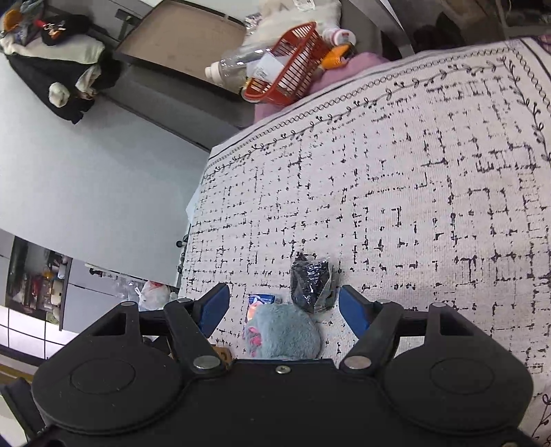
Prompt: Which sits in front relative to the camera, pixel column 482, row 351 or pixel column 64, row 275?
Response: Pixel column 482, row 351

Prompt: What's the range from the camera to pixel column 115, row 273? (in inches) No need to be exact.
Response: 54 inches

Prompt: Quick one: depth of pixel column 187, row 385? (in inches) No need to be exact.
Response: 2 inches

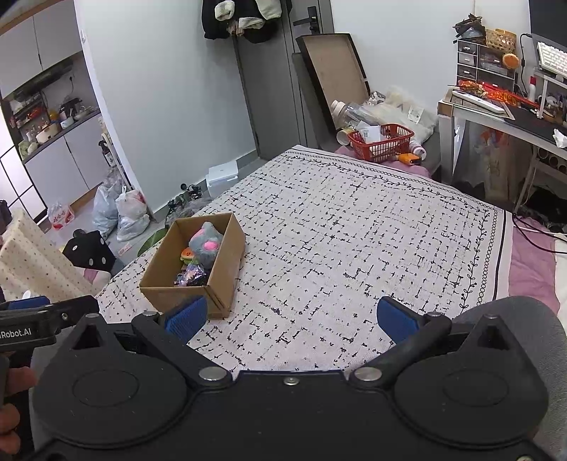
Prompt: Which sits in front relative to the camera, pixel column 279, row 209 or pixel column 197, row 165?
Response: Pixel column 279, row 209

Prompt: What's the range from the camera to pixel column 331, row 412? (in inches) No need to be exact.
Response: 2 inches

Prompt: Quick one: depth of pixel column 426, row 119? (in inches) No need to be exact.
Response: 37 inches

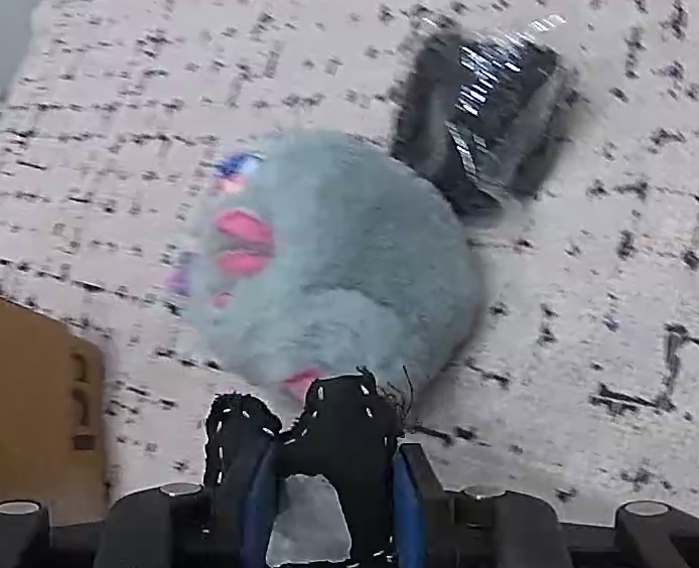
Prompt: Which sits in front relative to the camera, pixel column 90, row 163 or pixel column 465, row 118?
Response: Pixel column 465, row 118

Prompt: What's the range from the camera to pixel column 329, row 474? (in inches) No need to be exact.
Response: 5 inches

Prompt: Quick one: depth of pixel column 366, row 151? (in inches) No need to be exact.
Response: 9 inches

